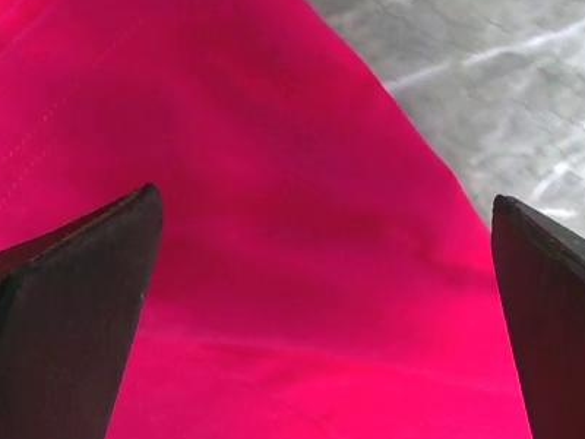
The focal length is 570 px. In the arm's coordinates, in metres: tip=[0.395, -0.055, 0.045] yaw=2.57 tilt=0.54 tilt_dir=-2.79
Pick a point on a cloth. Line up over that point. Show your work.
Cloth: pixel (322, 341)
Where the gripper would land: (295, 153)
Gap right in the picture: about 0.008 m
Gap up in the picture: about -0.082 m
Picture right, in the arm's axes = (cos(yaw), sin(yaw)) = (cos(2.57), sin(2.57)) = (-0.841, 0.541)
Picture up, in the arm's axes = (-sin(yaw), cos(yaw)) = (-0.541, -0.841)
Move = gap right * picture right + gap up * picture up = 0.008 * (-0.841, 0.541) + (-0.082) * (-0.541, -0.841) = (0.038, 0.073) m
New position = tip + move = (0.395, -0.055) + (0.038, 0.073) = (0.433, 0.018) m
Length of the move = sqrt(0.038^2 + 0.073^2) = 0.082 m
Lined up to begin with (within 0.02 m)? 0.082 >= 0.02, so no
